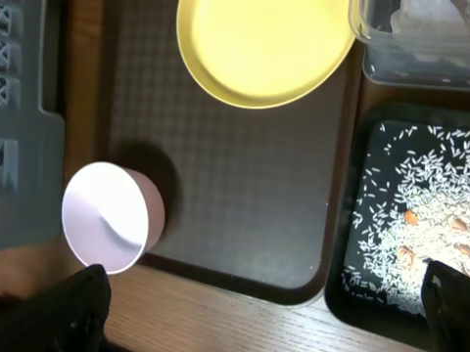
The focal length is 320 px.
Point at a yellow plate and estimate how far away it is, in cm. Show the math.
Pixel: (265, 47)
Edges: (181, 54), (346, 54)
Apparent size = 346 - 181 = 165 px
Real size ~ 16.4 cm
Distance = focal length * real size / apparent size = 320 * 16.4 / 165 = 31.8 cm
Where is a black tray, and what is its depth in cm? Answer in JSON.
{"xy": [374, 317], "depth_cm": 28.3}
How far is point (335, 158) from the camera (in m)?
0.296
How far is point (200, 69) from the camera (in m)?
0.330
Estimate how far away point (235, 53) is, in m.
0.325
